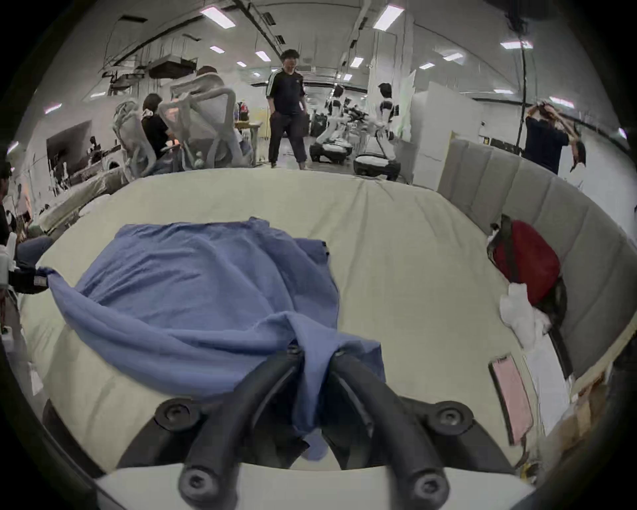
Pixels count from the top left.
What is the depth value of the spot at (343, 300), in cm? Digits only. 28.5
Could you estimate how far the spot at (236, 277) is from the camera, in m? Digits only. 0.272
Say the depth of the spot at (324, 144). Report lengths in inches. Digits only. 122.1
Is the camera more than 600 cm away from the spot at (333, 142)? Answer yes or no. No
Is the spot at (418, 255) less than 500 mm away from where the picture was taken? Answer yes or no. Yes
